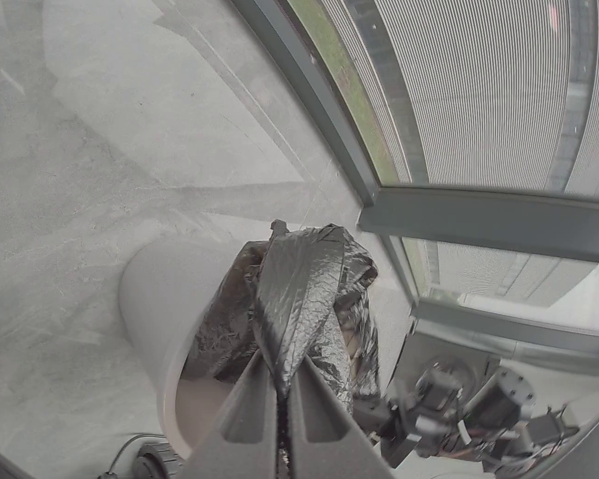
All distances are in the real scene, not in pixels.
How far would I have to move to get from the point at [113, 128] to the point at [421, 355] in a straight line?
About 94.1 inches

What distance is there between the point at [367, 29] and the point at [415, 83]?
About 6.3 inches

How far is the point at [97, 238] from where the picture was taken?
About 9.8 inches

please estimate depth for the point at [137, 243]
About 11.7 inches

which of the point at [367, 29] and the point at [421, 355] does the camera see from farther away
The point at [421, 355]

